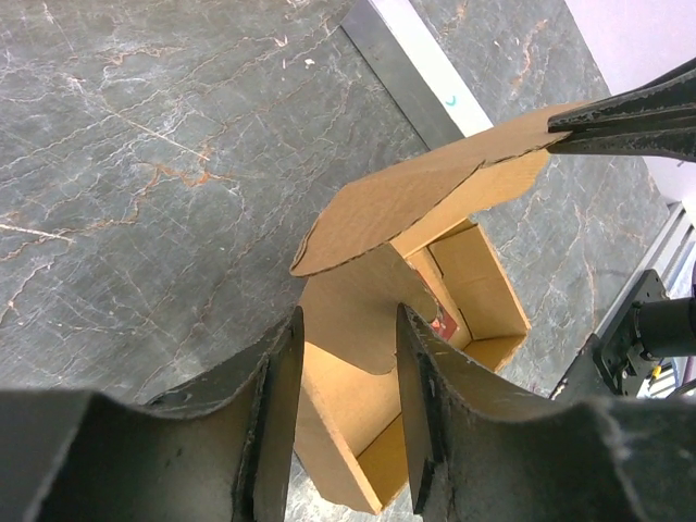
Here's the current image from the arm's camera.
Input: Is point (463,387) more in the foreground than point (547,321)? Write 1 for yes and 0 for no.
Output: 1
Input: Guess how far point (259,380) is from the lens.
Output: 8.5 cm.
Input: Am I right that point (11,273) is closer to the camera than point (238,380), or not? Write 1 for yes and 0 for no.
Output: 0
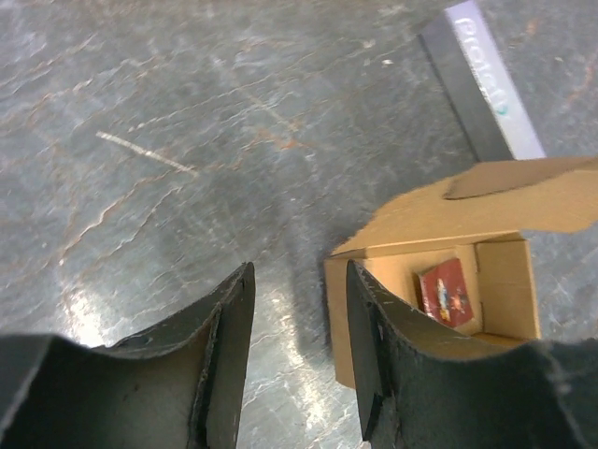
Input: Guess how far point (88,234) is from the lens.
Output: 23.5 cm.
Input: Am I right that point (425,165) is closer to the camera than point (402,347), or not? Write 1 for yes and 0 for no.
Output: 0
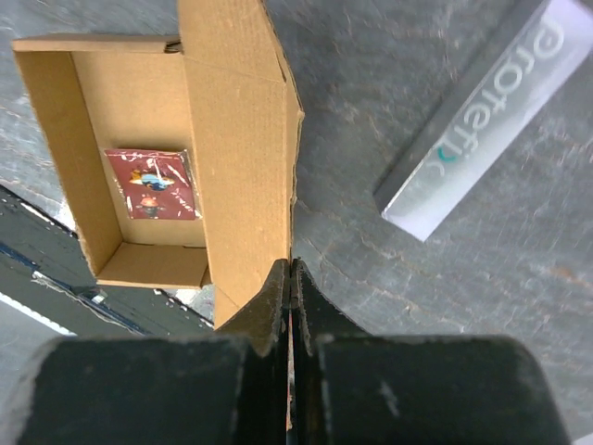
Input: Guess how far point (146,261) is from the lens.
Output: 30.7 cm.
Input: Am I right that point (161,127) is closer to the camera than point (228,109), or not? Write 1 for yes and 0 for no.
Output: 0
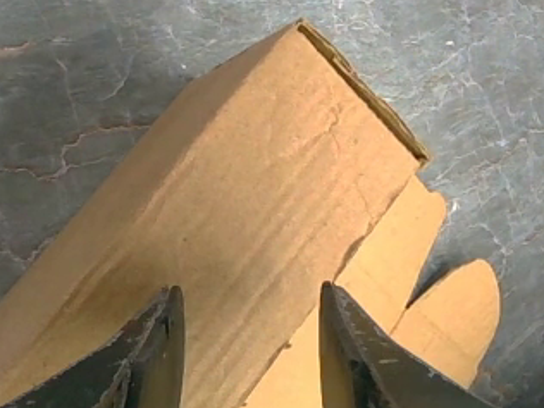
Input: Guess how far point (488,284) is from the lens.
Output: 32.3 cm.
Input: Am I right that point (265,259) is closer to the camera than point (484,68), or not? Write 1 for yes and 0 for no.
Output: 1
